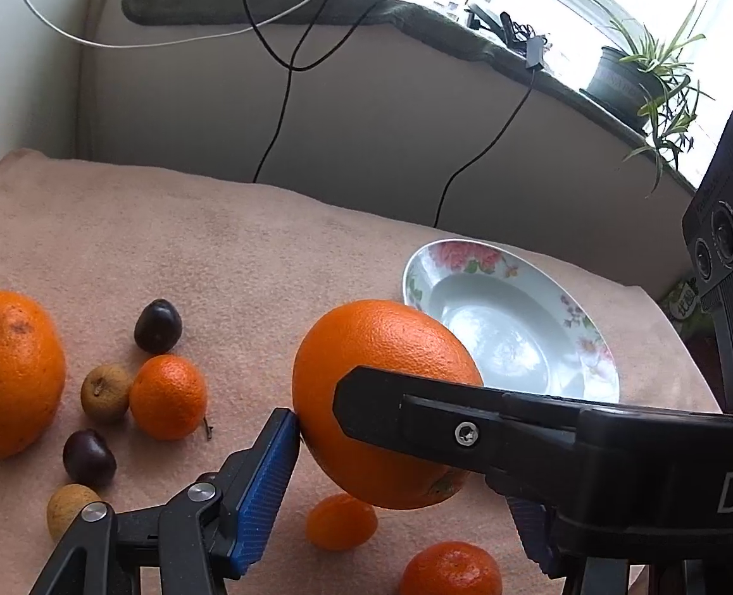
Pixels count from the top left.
Prompt: How far off is the spot at pixel (678, 391) from whoever took this picture? Tell me briefly.
Response: 32 centimeters from the camera.

Prompt: what is distance of the spot at pixel (115, 252) to the camera
Tell me briefly.
Response: Maybe 21 centimeters.

Prompt: At what distance from the camera does the spot at pixel (397, 157) appear? Tell me briefly.
Response: 46 centimeters, roughly.

Prompt: Is the spot at pixel (618, 517) less than 8.9 centimeters out from the lens? Yes or no?
Response: yes

Prompt: Looking at this photo, what's the depth of the spot at pixel (466, 300)? Tell me briefly.
Response: Approximately 29 centimeters.

Prompt: Estimate the distance that separates the spot at pixel (421, 172) and the spot at pixel (397, 157). Tell me briefly.
Response: That's roughly 4 centimeters.

Prompt: As seen in the photo, which lies farther from the camera: the spot at pixel (421, 172) or the spot at pixel (196, 558)? Tell me briefly.
Response: The spot at pixel (421, 172) is farther.

